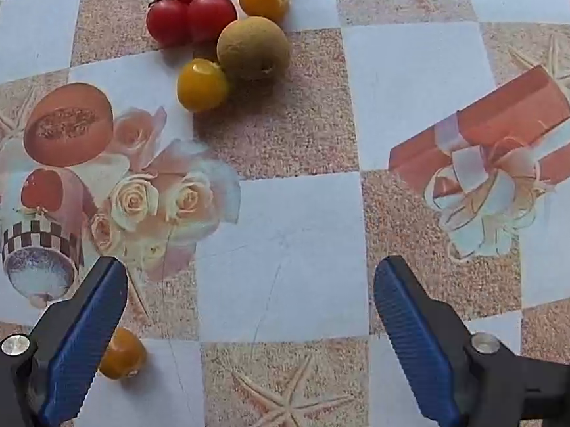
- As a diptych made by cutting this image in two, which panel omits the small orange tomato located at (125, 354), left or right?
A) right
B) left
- A)
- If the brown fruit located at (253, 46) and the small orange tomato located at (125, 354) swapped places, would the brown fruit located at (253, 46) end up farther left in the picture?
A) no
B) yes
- B)
